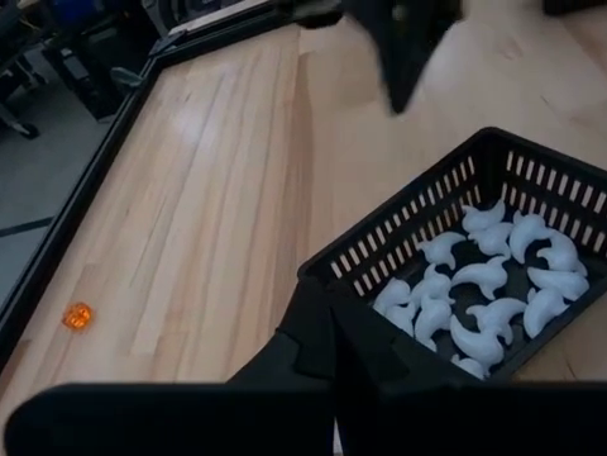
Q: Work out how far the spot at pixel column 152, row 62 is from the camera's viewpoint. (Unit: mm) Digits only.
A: 685
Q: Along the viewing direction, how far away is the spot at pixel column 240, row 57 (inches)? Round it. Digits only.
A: 24
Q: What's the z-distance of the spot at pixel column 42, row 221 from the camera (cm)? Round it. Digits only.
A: 235
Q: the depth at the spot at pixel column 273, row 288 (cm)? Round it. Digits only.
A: 30
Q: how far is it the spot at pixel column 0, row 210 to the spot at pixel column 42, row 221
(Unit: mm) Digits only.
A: 546
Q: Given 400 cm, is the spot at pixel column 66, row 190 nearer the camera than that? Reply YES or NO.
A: YES
